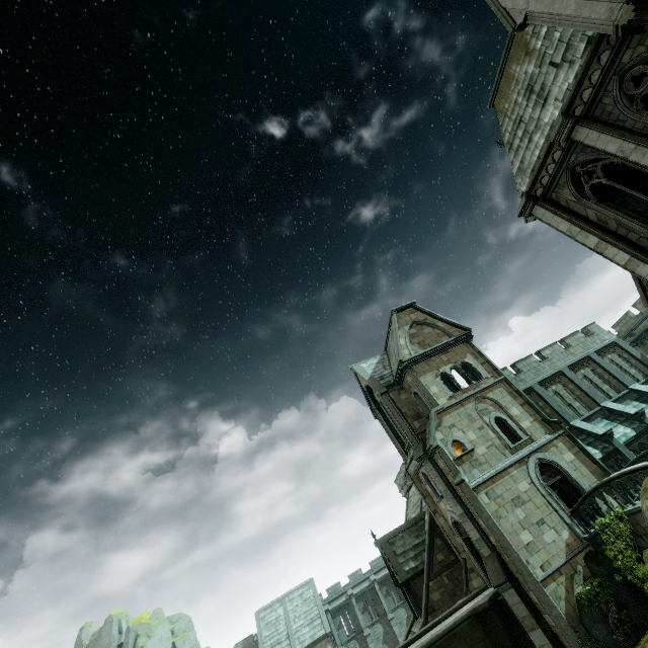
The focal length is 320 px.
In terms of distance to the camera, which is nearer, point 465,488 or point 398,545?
point 465,488

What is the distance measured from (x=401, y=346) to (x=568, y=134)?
1543 centimetres

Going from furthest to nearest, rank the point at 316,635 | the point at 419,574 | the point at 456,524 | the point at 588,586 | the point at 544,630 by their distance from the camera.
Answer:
the point at 316,635
the point at 419,574
the point at 456,524
the point at 544,630
the point at 588,586

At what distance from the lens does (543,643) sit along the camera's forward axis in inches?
606

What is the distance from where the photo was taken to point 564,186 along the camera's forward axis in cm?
1447

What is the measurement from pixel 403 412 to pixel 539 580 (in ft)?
36.7

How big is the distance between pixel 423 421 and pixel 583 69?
20279 mm

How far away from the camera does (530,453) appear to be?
19.2 meters

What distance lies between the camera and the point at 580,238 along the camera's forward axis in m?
13.9

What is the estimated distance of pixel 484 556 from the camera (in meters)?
18.2

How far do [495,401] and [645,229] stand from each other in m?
12.9

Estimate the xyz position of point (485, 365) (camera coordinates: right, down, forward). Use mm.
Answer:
(11799, 2996, 23672)

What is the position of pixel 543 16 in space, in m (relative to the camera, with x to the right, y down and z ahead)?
(8.13, -11.40, 12.02)

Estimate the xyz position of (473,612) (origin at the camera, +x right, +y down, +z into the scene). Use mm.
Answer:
(7605, 14670, 16500)

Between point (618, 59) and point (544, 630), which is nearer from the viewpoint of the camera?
point (618, 59)

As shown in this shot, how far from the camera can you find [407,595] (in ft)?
83.2

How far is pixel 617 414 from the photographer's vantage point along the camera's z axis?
23.0m

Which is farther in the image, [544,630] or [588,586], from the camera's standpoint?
[544,630]

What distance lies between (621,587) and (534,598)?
4.02 metres

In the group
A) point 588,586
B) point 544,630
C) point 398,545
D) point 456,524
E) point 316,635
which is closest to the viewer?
point 588,586

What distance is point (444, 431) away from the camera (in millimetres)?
20531

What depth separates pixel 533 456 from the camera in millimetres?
19125

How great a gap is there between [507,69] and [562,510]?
23.5m
